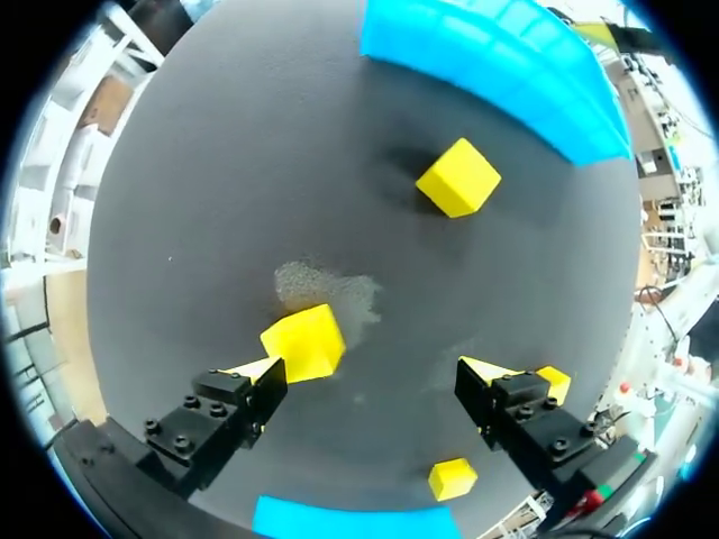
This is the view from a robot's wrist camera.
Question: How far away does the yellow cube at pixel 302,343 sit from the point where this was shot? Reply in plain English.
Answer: The distance between the lens and the yellow cube at pixel 302,343 is 4.1 in.

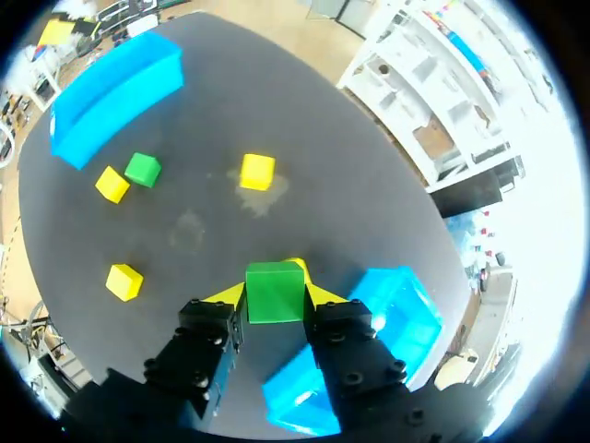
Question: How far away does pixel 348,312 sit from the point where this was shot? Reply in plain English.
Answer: The distance between the lens and pixel 348,312 is 3.0 in.

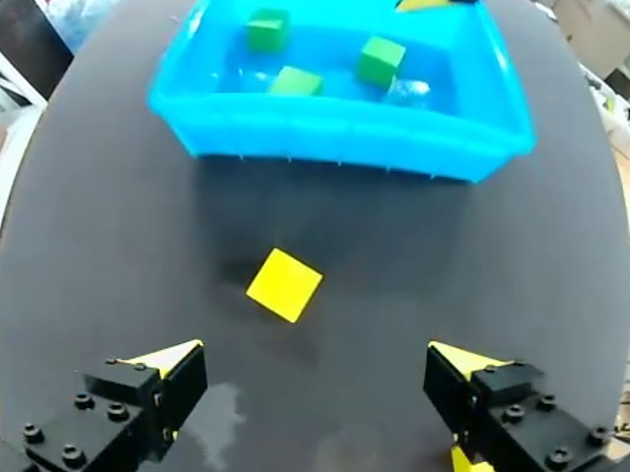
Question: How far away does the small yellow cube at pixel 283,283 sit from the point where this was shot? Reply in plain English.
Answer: The distance between the lens and the small yellow cube at pixel 283,283 is 6.4 in.

